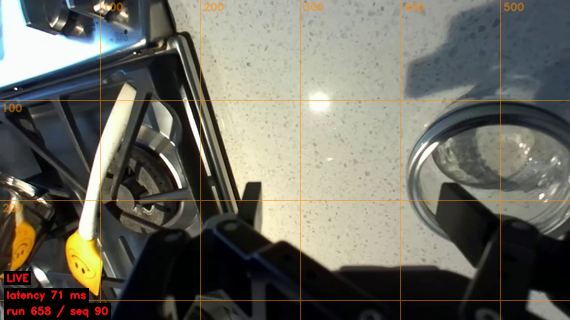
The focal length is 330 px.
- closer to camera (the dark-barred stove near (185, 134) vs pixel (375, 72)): pixel (375, 72)
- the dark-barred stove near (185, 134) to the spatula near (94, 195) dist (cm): 15
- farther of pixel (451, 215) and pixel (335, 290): pixel (451, 215)
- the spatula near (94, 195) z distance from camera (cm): 36
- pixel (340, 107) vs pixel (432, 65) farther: pixel (340, 107)
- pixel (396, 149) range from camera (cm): 26
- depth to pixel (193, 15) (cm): 28
